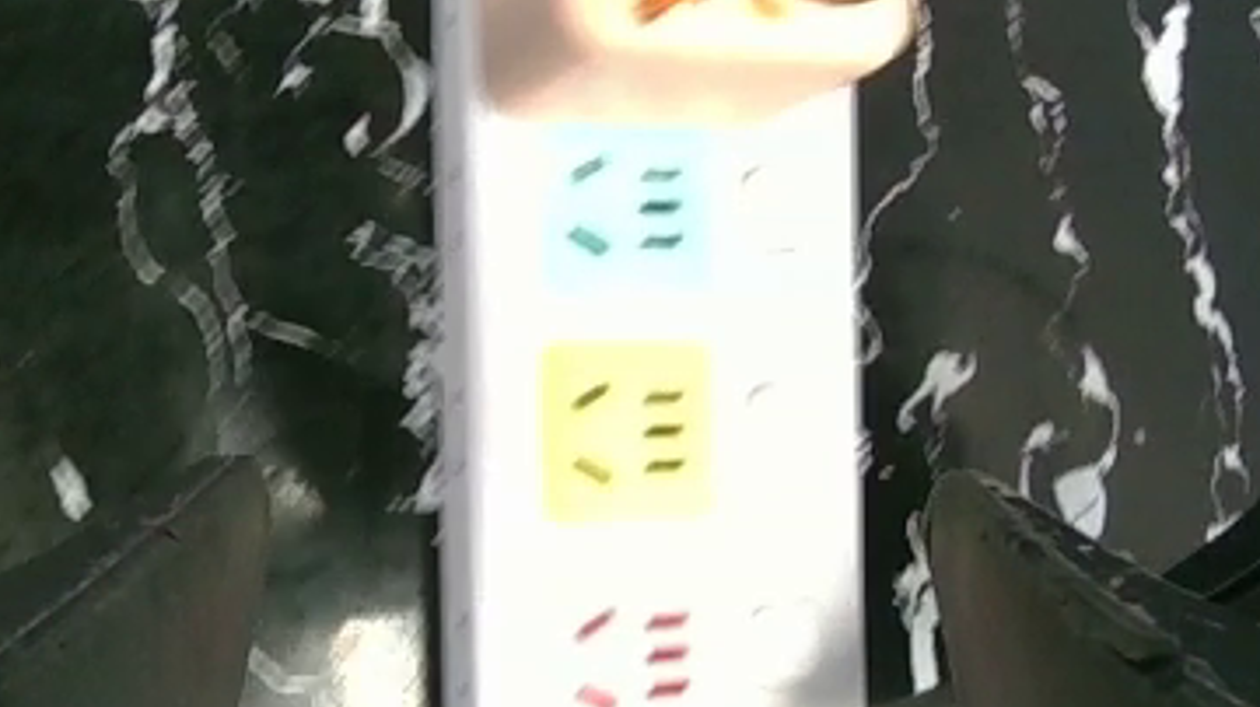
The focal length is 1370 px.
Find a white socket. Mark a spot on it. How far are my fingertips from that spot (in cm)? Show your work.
Where the fingertips would meet: pixel (600, 515), depth ≈ 14.9 cm
White socket: pixel (796, 502), depth ≈ 26.4 cm
Ahead = object depth - fingertip depth = 26.4 - 14.9 = 11.5 cm
Right of the fingertips ≈ 3.6 cm
Down from the fingertips ≈ 1.2 cm
Straight-line distance = √(ahead² + right² + down²) = √(11.5² + 3.6² + 1.2²) = 12.1 cm
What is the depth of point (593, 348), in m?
0.251
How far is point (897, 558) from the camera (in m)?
0.306
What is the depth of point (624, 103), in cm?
23.5
